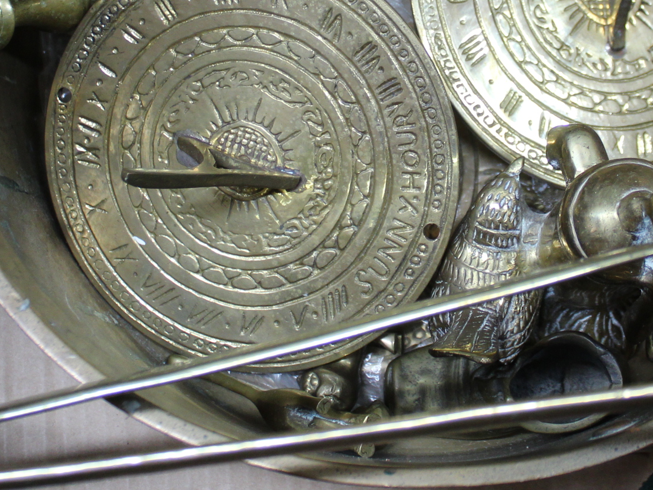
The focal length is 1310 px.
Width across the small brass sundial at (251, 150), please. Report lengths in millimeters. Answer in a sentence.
The small brass sundial at (251, 150) has a width of 157 mm.

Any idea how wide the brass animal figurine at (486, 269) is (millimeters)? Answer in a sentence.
To grasp the brass animal figurine at (486, 269), the gripper must open about 39 mm.

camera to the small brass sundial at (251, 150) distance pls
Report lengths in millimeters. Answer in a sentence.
From the look of it, the small brass sundial at (251, 150) is 511 mm from the camera.

